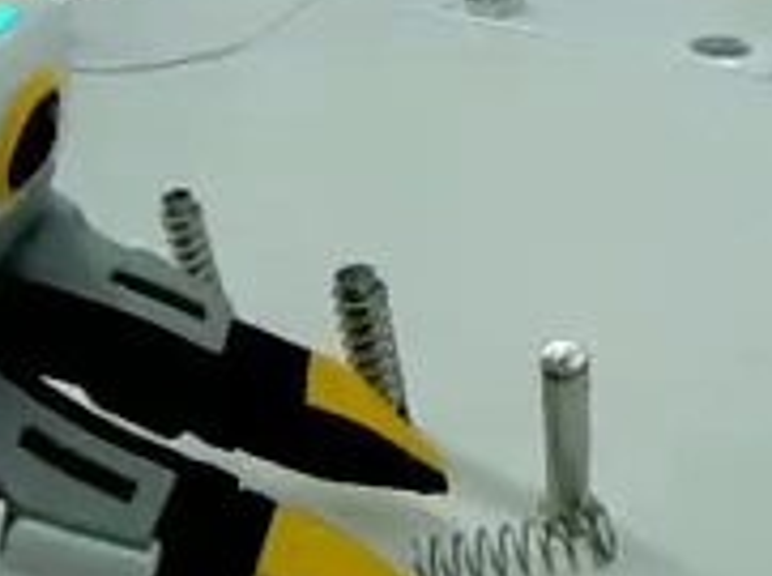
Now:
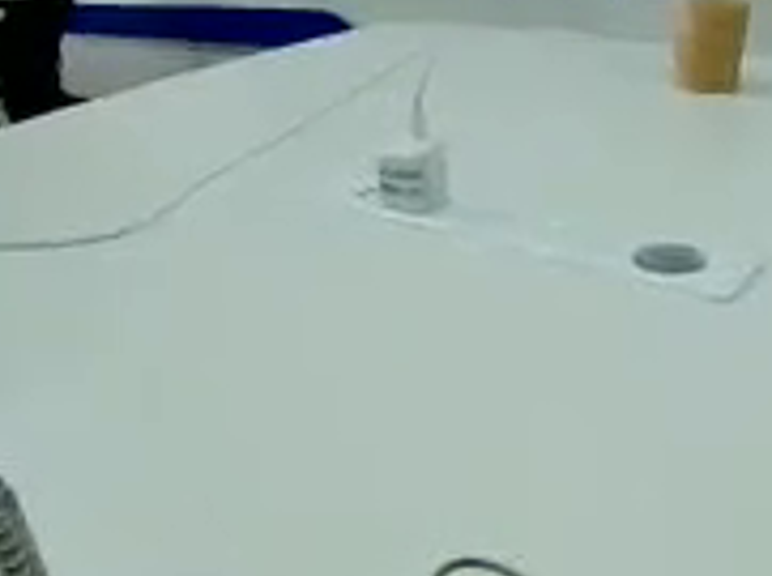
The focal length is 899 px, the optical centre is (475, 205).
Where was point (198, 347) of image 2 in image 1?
[317, 126]
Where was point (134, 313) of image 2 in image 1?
[256, 106]
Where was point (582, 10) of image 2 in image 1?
out of view
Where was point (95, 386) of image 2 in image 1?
[232, 159]
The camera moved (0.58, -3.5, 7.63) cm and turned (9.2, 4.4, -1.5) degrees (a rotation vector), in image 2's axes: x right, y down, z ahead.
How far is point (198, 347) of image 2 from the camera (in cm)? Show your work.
In image 1: (317, 126)
Lens distortion: too large to triangulate
Estimated depth ≈ 40.1 cm
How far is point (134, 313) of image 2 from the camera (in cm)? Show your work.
In image 1: (256, 106)
Lens distortion: too large to triangulate
Estimated depth ≈ 43.6 cm
